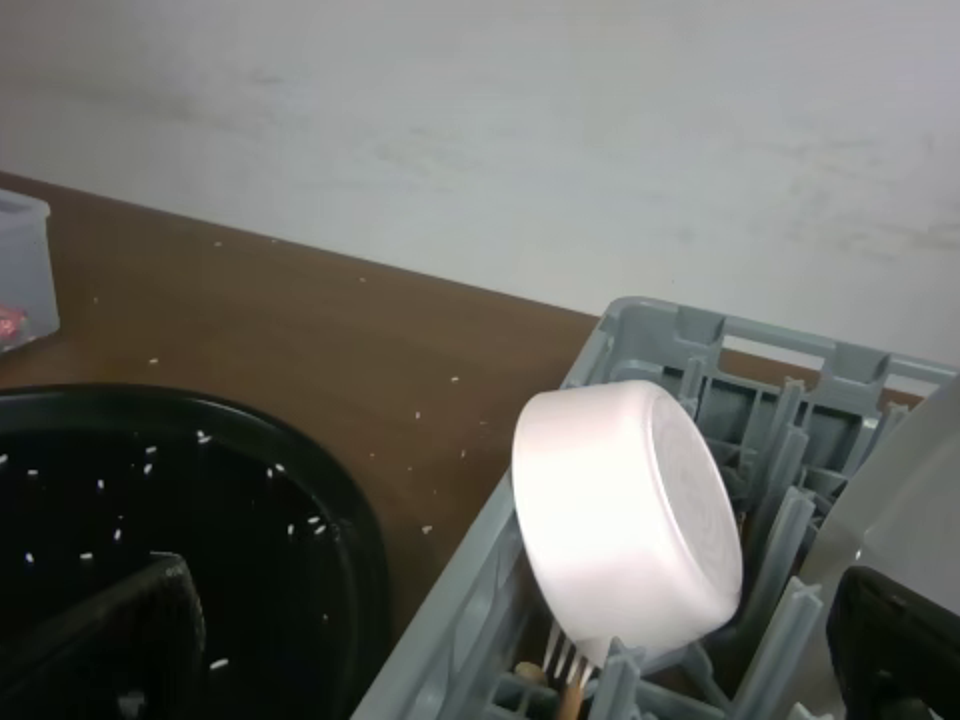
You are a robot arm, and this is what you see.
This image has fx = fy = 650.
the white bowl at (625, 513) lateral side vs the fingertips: right
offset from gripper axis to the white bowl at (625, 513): right by 2 inches, down by 3 inches
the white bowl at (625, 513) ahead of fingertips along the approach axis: 4 inches
